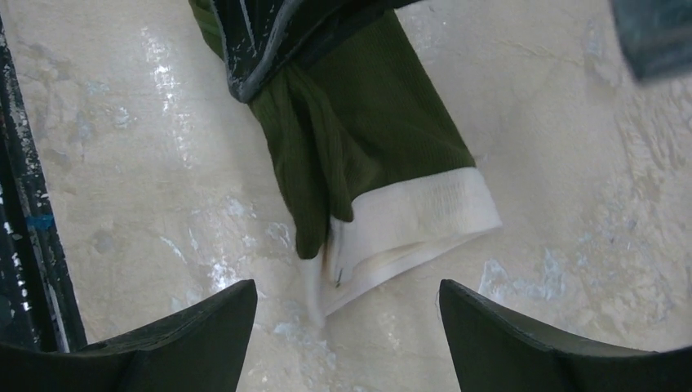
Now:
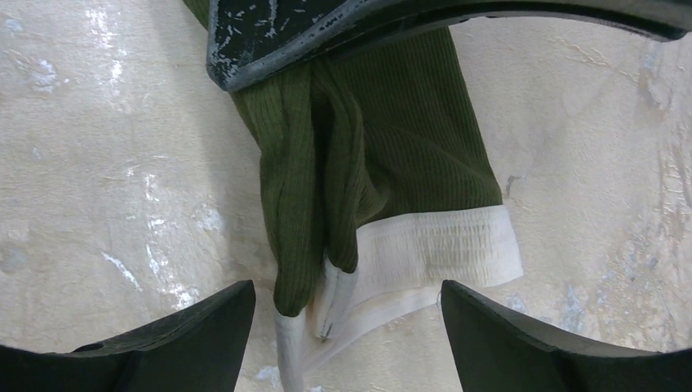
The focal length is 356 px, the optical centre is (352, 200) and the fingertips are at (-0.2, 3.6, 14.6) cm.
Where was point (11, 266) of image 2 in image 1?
[102, 248]
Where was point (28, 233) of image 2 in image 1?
[113, 224]
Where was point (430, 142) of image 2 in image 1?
[407, 124]
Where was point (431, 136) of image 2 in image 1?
[407, 120]
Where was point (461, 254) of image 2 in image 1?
[443, 209]
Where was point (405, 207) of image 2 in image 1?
[395, 177]
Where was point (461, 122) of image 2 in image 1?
[432, 109]
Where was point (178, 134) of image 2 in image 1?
[207, 147]
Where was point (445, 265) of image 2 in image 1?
[432, 220]
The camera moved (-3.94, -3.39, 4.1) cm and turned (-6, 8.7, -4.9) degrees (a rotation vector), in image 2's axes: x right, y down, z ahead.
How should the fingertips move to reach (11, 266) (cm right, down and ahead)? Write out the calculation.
In image 1: (102, 248)
Lens distortion: small
With the camera's turn undone = (102, 248) rotated by (6, -8.7, 4.9) degrees = (11, 188)
Disparity in y = 188 - 266 = -78 px
Pixels from centre = 188 - 200 = -12 px
Depth = (focal length * move down - pixels from centre * move ahead) / disparity = (356 * (-3.39) - (-12) * 4.1) / (-78) = (-1206.84 - (-49.2)) / (-78) = -1157.64 / (-78) = 14.8 cm
Right of the camera: about -14.4 cm
Down from the camera: about 2.8 cm
Offset = (right, down, depth) - fingertips = (-14.4, 2.8, 14.8) - (-0.2, 3.6, 14.6) = (-14.2, -0.8, 0.2) cm
Would the fingertips close on that exact spot? no
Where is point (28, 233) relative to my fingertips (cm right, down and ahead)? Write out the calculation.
In image 1: (113, 224)
Lens distortion: small
With the camera's turn undone = (113, 224) rotated by (6, -8.7, 4.9) degrees = (25, 162)
Disparity in y = 162 - 233 = -71 px
Pixels from centre = 162 - 200 = -38 px
Depth = (focal length * move down - pixels from centre * move ahead) / disparity = (356 * (-3.39) - (-38) * 4.1) / (-71) = (-1206.84 - (-155.8)) / (-71) = -1051.04 / (-71) = 14.8 cm
Right of the camera: about -13.7 cm
Down from the camera: about 1.4 cm
Offset = (right, down, depth) - fingertips = (-13.7, 1.4, 14.8) - (-0.2, 3.6, 14.6) = (-13.5, -2.2, 0.2) cm
Would the fingertips close on that exact spot? no
